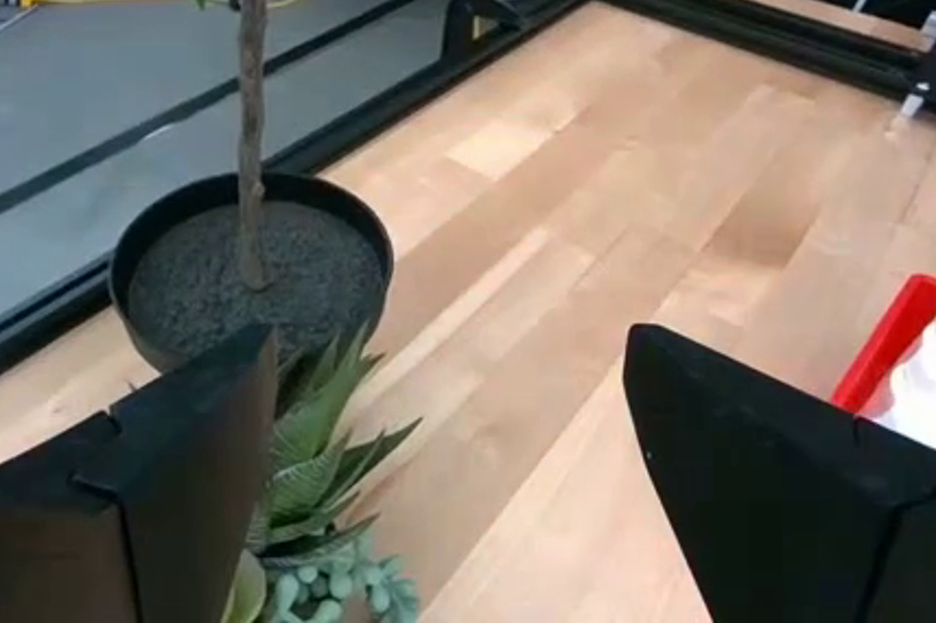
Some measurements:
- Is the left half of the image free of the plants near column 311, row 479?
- no
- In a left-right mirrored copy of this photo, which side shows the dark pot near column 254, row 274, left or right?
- right
